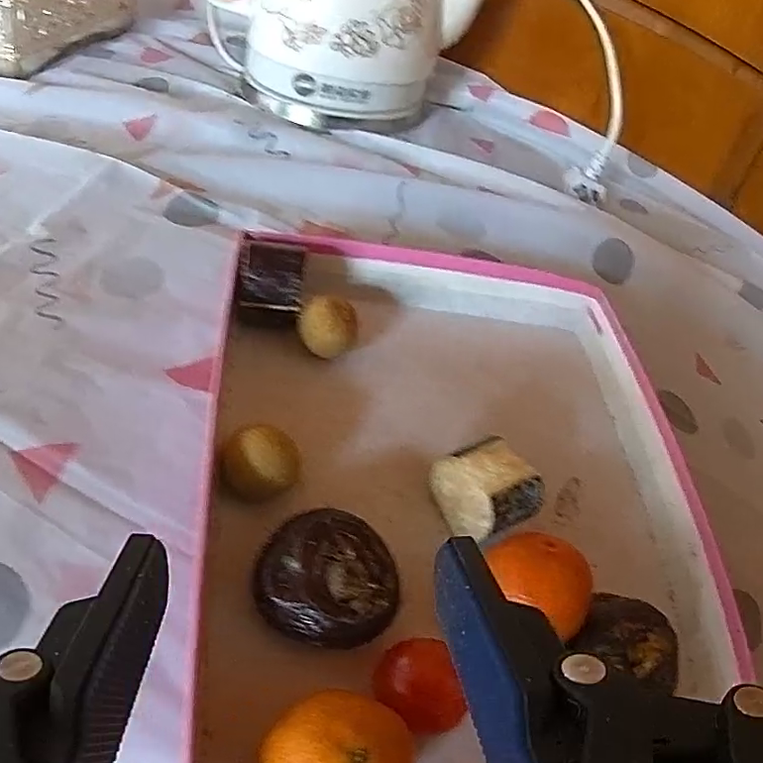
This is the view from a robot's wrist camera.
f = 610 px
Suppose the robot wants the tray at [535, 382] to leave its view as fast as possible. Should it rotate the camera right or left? left
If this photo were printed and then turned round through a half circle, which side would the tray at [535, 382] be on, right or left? left
